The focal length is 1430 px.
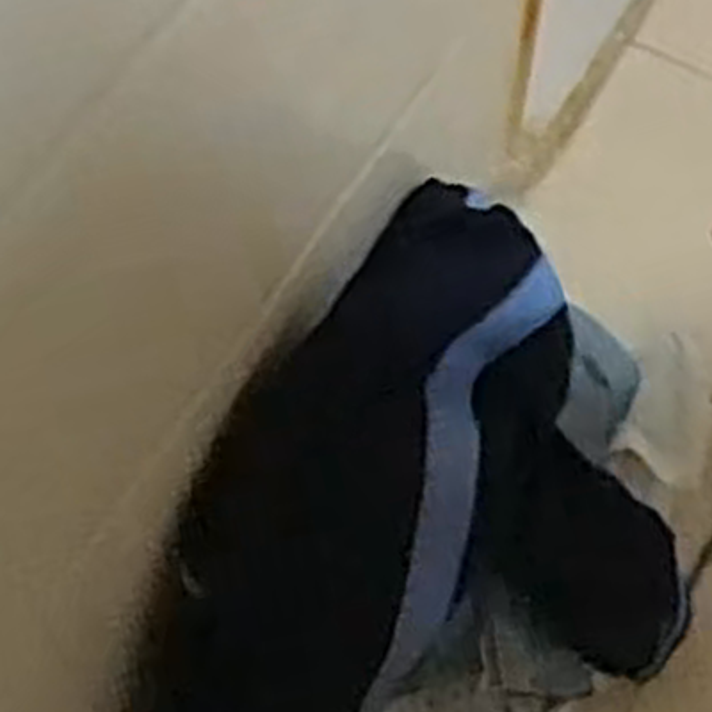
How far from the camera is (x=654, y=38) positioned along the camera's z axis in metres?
1.326

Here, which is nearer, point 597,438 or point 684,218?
point 597,438

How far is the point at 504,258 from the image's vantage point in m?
0.937

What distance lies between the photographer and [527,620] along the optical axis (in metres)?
0.978

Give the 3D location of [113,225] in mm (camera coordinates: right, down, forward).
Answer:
(-118, -63, 686)

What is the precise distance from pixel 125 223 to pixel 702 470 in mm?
528

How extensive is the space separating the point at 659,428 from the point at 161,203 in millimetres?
472

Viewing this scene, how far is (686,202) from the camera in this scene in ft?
4.442

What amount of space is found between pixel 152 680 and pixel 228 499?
0.131 metres

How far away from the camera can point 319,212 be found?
2.961 ft

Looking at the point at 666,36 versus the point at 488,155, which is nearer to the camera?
the point at 488,155

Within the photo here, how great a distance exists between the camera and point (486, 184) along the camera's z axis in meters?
1.221

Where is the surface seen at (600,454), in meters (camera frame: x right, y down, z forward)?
(0.171, 0.068, 1.016)

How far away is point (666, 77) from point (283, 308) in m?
0.576

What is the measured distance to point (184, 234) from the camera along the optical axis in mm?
754

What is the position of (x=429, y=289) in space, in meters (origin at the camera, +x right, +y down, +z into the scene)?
(0.048, -0.044, 0.936)

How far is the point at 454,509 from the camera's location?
956 mm

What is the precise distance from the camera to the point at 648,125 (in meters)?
1.331

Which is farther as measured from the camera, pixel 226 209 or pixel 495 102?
pixel 495 102

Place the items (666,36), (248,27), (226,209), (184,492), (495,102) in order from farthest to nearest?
(666,36)
(495,102)
(184,492)
(226,209)
(248,27)

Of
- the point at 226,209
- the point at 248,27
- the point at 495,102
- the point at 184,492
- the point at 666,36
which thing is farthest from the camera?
the point at 666,36

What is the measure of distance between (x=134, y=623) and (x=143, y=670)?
0.040 metres

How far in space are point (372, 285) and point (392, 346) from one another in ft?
0.143
